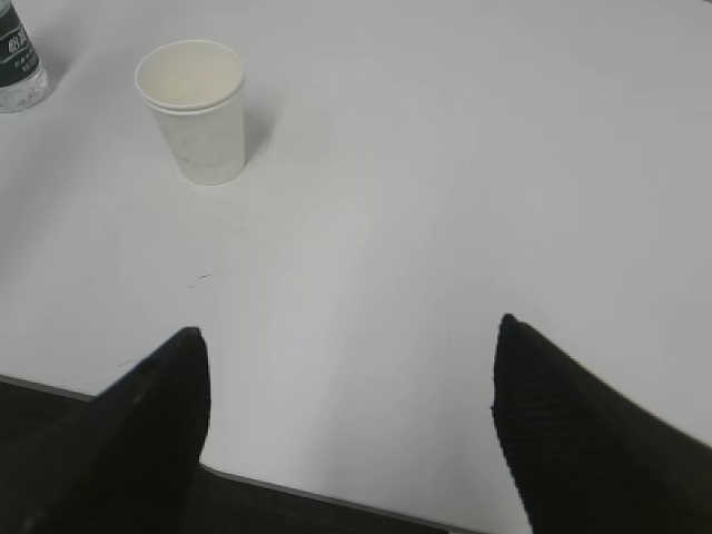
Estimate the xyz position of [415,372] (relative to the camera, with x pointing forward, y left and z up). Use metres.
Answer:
(0.345, -0.036, -0.079)

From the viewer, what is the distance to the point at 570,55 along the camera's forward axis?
533 mm

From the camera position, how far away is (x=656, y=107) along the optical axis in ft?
1.640

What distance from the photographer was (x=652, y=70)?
1.732ft

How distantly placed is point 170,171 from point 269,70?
139 mm

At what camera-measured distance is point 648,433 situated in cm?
7.6

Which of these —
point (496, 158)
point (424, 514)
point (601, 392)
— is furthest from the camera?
point (496, 158)

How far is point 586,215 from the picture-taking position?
0.425m

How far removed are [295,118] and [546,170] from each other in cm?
21.3

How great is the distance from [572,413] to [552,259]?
13.02 inches

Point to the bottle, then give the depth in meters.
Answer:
(17, 60), 0.416 meters

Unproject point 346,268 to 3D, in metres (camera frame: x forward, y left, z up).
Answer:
(0.383, 0.008, -0.015)

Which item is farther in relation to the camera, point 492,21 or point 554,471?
point 492,21

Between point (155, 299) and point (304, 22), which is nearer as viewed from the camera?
point (155, 299)

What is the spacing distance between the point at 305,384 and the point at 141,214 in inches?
6.93

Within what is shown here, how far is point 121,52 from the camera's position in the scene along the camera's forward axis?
0.490 meters

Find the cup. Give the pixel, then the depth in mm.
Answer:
(198, 108), 344 mm

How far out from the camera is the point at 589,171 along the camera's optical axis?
45.0cm

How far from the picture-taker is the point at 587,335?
0.368 meters
